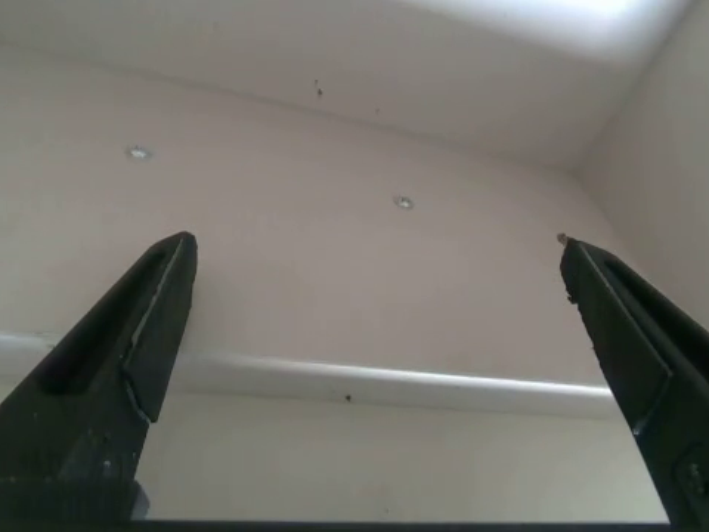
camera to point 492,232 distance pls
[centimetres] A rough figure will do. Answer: about 20 cm
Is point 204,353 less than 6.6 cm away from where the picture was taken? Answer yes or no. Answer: no
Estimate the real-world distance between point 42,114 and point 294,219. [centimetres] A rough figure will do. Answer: about 9 cm
